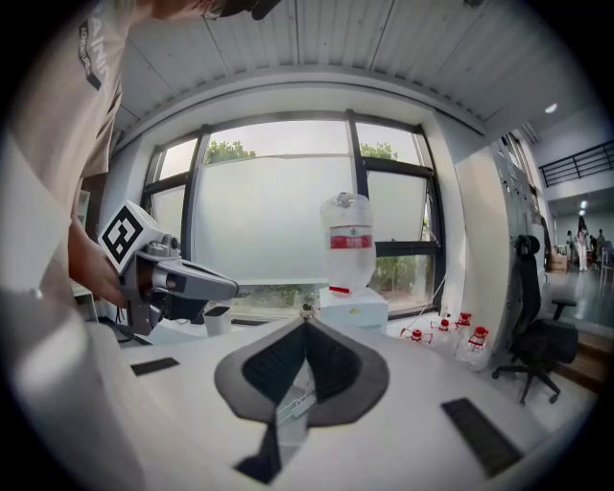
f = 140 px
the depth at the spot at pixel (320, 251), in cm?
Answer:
127.1 cm
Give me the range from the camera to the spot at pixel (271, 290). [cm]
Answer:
129.7 cm
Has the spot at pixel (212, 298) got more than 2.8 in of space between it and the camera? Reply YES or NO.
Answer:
YES
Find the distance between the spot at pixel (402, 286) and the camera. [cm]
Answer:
134.2 cm
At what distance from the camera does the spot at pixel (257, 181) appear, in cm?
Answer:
129.0 cm
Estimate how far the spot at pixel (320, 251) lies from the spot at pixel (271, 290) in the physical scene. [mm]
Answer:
584 mm
